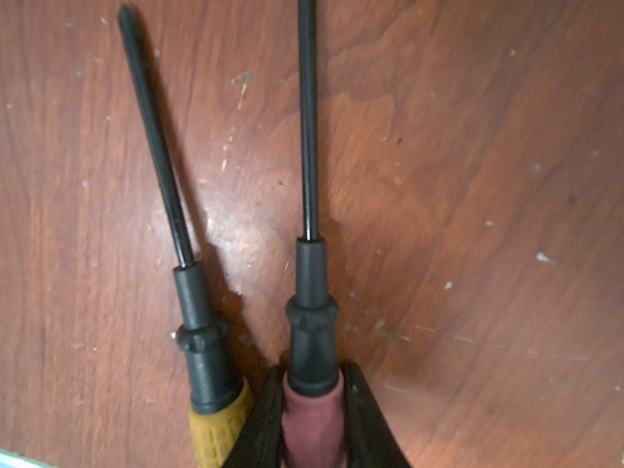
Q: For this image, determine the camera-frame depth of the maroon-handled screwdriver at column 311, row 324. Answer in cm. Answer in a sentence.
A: From the viewpoint of this photo, the maroon-handled screwdriver at column 311, row 324 is 7.6 cm away.
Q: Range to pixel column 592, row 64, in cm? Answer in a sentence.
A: Pixel column 592, row 64 sits 6.5 cm from the camera.
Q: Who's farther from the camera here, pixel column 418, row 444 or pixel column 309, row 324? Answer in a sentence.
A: Of the two, pixel column 418, row 444 and pixel column 309, row 324, the farther is pixel column 418, row 444.
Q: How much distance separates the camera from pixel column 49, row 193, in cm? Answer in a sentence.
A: By my estimate, pixel column 49, row 193 is 8.4 cm from the camera.
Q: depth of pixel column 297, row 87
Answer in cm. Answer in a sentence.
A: Pixel column 297, row 87 appears at a camera distance of 7.1 cm.
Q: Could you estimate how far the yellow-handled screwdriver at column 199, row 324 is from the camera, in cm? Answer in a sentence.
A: The range from the camera to the yellow-handled screwdriver at column 199, row 324 is 8.4 cm.
